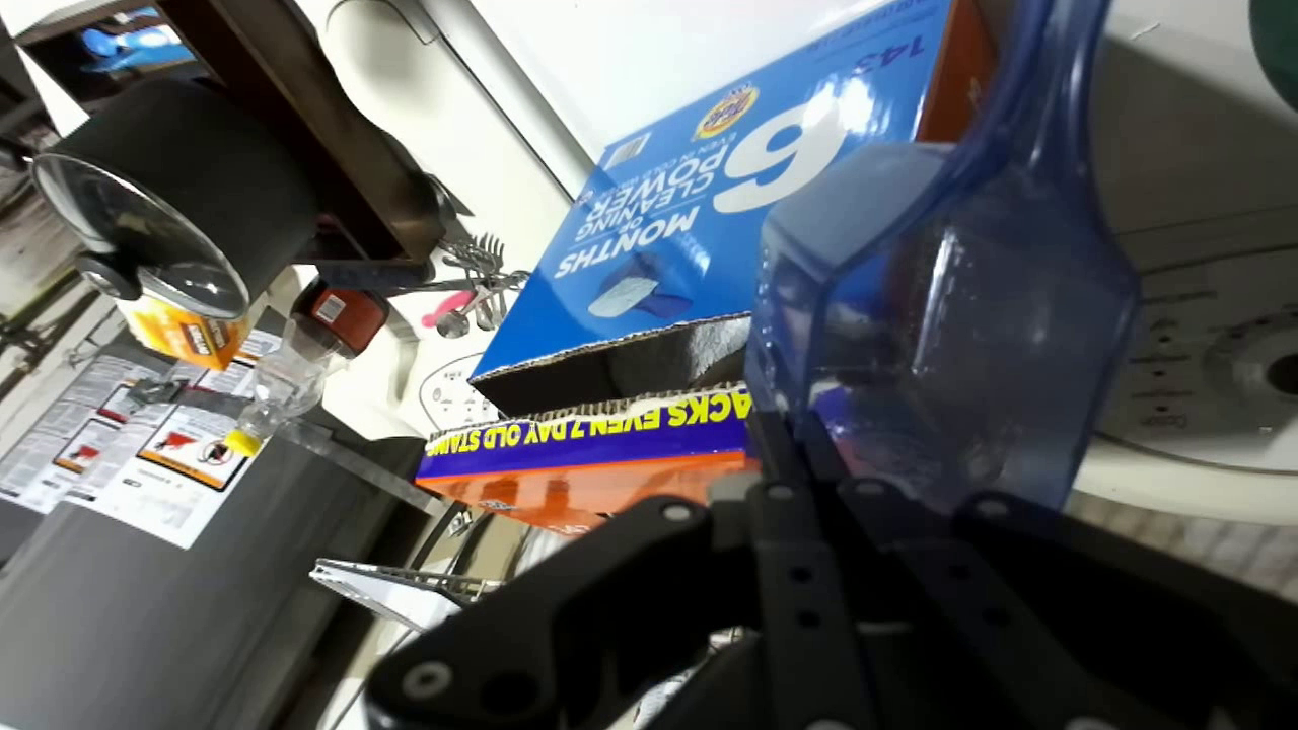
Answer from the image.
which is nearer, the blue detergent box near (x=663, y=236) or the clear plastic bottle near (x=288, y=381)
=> blue detergent box
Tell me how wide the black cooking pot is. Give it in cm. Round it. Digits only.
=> 19
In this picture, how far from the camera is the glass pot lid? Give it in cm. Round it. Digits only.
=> 65
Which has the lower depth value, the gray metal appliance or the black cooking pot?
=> black cooking pot
